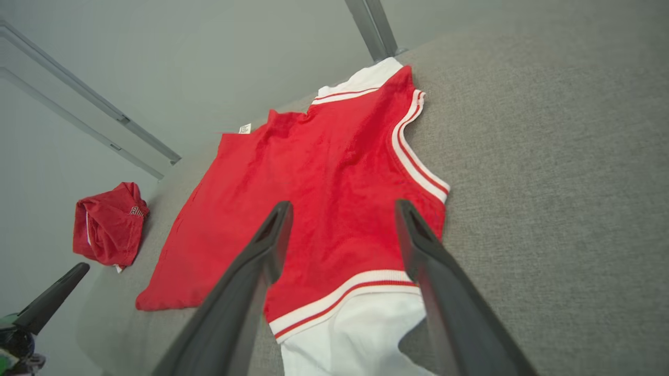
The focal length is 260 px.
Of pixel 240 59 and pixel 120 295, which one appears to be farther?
pixel 240 59

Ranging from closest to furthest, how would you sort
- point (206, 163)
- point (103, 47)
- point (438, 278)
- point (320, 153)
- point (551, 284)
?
point (438, 278), point (551, 284), point (320, 153), point (206, 163), point (103, 47)

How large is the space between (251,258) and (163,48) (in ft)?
2.777

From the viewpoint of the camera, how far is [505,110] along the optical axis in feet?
0.727

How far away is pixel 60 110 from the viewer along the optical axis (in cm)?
73.8

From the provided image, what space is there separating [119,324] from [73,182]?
63.0 centimetres

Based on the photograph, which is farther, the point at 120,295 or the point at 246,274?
the point at 120,295

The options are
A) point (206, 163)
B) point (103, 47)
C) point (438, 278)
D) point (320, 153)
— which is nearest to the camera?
point (438, 278)

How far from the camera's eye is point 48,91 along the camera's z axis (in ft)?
2.381

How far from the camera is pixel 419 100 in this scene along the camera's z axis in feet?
0.896

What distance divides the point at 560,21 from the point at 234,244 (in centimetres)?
42.7

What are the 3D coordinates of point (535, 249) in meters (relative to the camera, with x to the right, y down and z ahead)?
(0.126, 0.040, 0.158)

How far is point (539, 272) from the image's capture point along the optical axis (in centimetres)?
15.2

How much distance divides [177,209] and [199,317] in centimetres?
47.4

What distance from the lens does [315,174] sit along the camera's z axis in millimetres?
294

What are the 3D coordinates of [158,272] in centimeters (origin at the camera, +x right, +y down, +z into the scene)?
(-25.4, 12.4, 36.4)

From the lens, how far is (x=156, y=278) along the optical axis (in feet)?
1.177

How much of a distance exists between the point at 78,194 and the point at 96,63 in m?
0.389

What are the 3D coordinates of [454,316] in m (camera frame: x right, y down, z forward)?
(0.029, 0.032, 0.062)

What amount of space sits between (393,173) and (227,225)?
222mm

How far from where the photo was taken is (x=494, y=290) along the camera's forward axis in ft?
0.520

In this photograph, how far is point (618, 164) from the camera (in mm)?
157

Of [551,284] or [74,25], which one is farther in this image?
[74,25]
